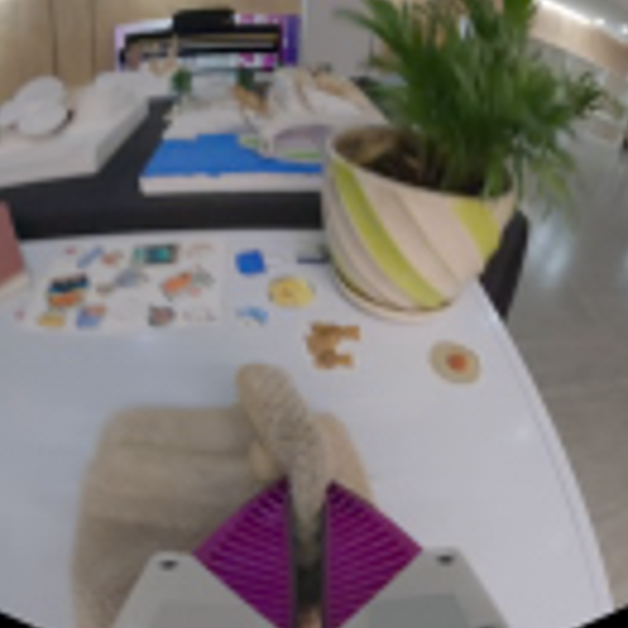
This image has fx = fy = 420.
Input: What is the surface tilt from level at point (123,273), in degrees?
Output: 2 degrees
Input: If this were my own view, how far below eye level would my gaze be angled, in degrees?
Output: 41 degrees
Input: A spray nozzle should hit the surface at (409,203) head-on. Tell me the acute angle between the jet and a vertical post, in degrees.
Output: 87 degrees
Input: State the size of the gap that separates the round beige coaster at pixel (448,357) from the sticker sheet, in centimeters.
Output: 20cm
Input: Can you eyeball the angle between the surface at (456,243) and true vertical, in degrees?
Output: 6 degrees
